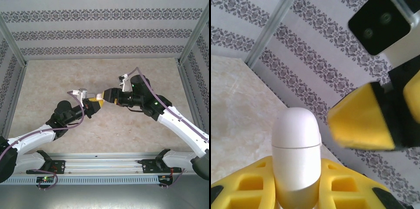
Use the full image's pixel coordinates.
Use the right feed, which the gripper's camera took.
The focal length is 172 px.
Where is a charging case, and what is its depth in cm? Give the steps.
Position in the image: (296, 144)
Edge pixels: (273, 158), (320, 158)
Apparent size = 320 - 273 = 47 px
Real size ≈ 1.9 cm
Distance = focal length × real size / apparent size = 172 × 1.9 / 47 = 7.0 cm
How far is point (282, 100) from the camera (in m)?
0.81
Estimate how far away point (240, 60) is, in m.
0.80
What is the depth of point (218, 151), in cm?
36.5
